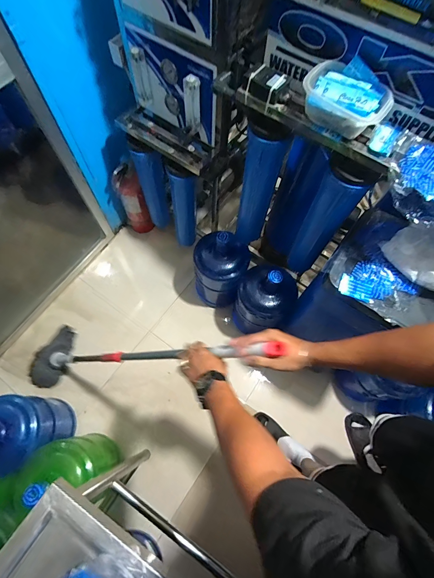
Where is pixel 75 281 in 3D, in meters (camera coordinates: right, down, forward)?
(-0.750, -0.042, 1.550)

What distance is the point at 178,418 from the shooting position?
1.311m

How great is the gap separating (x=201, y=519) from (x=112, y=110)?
1.548 m

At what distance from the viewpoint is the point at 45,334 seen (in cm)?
144.6

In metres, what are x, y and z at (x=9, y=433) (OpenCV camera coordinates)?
(-0.671, 0.469, 0.945)

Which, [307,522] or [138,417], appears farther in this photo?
[138,417]

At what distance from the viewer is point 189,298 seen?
1.540 metres

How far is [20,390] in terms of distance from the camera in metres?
1.314

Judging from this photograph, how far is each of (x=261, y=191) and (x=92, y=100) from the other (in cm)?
75.1

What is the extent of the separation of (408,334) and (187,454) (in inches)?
43.85

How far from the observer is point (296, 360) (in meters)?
0.561

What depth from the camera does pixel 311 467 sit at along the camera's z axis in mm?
1138

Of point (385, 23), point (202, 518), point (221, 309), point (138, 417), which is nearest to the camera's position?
point (385, 23)

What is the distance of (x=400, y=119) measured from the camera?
64.6 centimetres

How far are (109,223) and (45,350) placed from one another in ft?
2.315

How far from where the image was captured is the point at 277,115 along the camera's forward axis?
2.300ft

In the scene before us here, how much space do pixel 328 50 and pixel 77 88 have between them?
2.910ft

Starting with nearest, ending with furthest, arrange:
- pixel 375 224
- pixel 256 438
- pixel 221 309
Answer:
pixel 256 438, pixel 375 224, pixel 221 309

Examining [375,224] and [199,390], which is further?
[375,224]

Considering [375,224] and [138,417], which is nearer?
[375,224]

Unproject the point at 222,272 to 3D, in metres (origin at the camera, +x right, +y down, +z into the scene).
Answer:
(0.022, -0.069, 1.258)

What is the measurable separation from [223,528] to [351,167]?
46.29 inches

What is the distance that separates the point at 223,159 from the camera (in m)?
1.024
